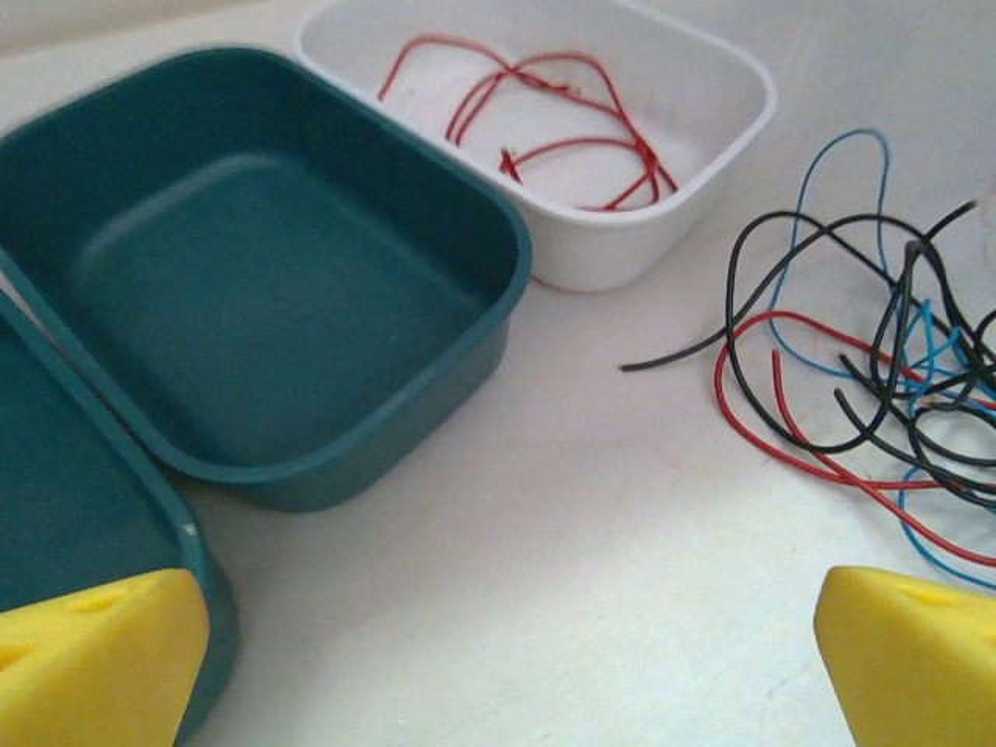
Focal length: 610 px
Input: Sideways move to line up with the dark teal plastic tray at column 282, row 284, please. Tell me briefly.
Output: For the dark teal plastic tray at column 282, row 284: 0.114 m left.
Input: Sideways move to line up with the white plastic tray at column 696, row 94, please. Tell me briefly.
Output: For the white plastic tray at column 696, row 94: 0.108 m right.
Input: How much reach is still needed along the approach axis to get level with the white plastic tray at column 696, row 94? Tell me briefly.
Output: Roughly 0.310 m ahead of the tips.
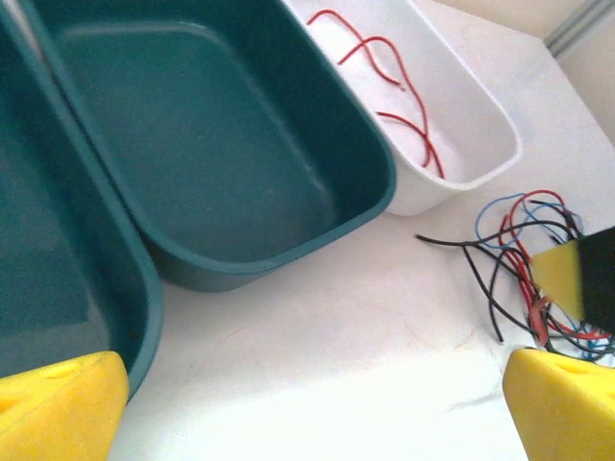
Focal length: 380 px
Input: Sideways move to line up with the dark teal plastic tray at column 244, row 158, please. Tell me briefly.
Output: For the dark teal plastic tray at column 244, row 158: 0.049 m left.
Input: Sideways move to line up with the white plastic tray at column 475, row 138, please. Tell me briefly.
Output: For the white plastic tray at column 475, row 138: 0.157 m right.
Input: How much reach is still needed along the approach axis to get level with the white plastic tray at column 475, row 138? Tell me briefly.
Output: Roughly 0.297 m ahead of the tips.
